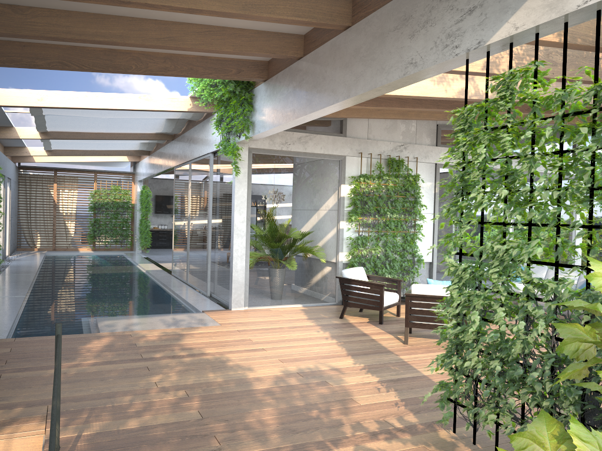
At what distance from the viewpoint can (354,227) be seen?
30.3 ft

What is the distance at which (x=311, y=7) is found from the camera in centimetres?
488

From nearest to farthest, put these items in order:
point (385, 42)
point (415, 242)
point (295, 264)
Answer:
point (385, 42)
point (295, 264)
point (415, 242)

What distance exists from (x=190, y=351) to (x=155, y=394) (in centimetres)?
142

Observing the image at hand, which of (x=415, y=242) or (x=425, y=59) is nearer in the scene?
(x=425, y=59)

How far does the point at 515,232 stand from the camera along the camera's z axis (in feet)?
10.7

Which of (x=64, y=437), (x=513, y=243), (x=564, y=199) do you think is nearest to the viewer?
(x=564, y=199)

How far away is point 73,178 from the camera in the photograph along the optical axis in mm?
20275

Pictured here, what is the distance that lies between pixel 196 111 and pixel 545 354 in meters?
7.80

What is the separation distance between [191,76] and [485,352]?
5.08m

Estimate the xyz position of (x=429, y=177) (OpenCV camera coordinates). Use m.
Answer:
(2.47, -0.92, 10.02)

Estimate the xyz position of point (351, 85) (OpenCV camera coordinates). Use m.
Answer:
(0.48, -1.34, 5.00)

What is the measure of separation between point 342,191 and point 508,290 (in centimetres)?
603

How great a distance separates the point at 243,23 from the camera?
560cm

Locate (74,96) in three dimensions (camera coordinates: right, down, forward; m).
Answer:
(-3.72, -2.13, 8.56)

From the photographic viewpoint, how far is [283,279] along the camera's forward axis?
8.85 meters

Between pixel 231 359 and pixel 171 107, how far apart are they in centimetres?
527

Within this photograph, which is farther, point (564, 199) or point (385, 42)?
point (385, 42)

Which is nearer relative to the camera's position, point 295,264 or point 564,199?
point 564,199

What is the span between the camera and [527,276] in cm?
312

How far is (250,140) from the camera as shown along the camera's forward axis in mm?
8028

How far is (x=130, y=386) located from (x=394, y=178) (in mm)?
6224

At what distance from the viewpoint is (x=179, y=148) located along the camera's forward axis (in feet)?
41.4
